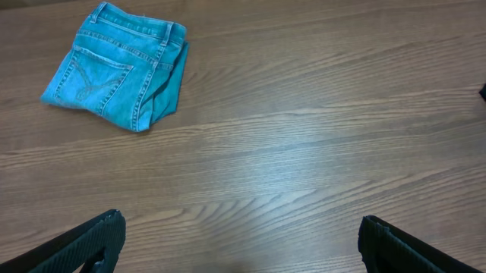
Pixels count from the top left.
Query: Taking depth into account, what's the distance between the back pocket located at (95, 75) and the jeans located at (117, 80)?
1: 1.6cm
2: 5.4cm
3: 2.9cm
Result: 2: 5.4cm
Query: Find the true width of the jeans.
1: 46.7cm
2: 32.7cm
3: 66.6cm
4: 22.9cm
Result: 4: 22.9cm
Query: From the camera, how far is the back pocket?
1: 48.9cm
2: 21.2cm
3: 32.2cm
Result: 1: 48.9cm
